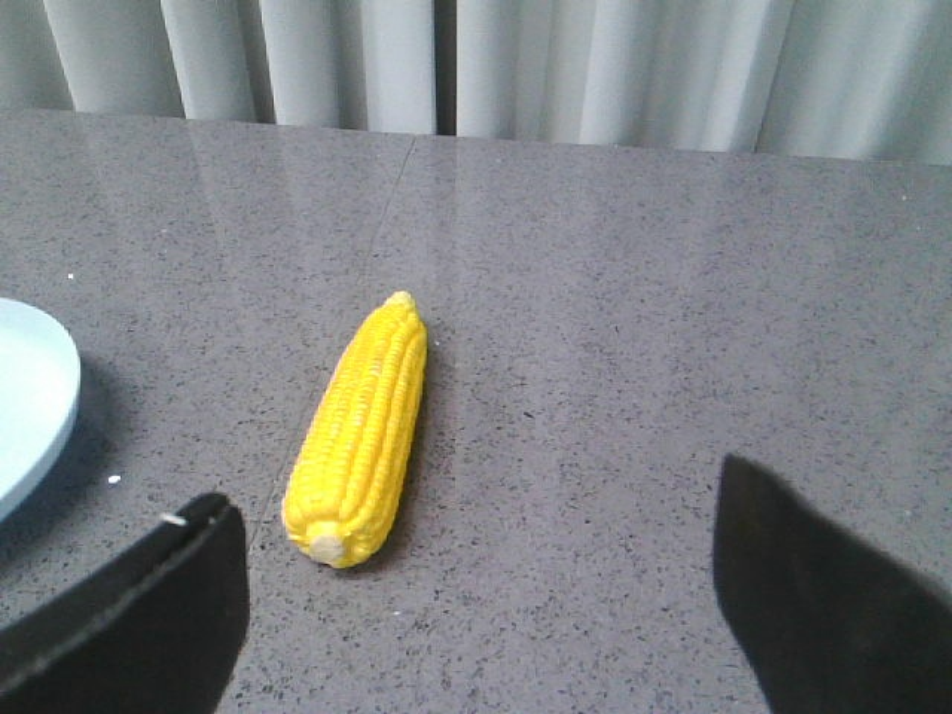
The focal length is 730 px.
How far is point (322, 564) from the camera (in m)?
0.331
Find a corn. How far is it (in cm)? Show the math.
Pixel: (363, 433)
Edges: (316, 415), (412, 441)
Apparent span = sqrt((412 - 316)**2 + (441 - 415)**2) = 99 px
Physical span ~ 4.6 cm
Depth = focal length * physical span / apparent span = 730 * 4.6 / 99 = 33.9 cm
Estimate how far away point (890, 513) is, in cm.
35.8
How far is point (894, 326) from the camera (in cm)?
47.3
